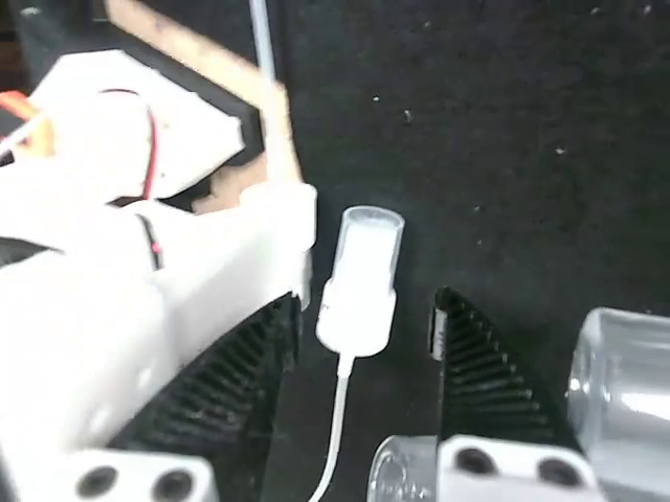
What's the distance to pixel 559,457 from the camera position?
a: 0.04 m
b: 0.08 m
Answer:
b
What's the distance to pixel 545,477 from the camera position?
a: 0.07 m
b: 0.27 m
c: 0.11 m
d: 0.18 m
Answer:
a
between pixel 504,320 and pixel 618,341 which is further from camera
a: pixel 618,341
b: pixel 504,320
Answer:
b
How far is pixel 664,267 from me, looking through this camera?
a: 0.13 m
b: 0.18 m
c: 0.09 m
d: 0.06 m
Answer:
a
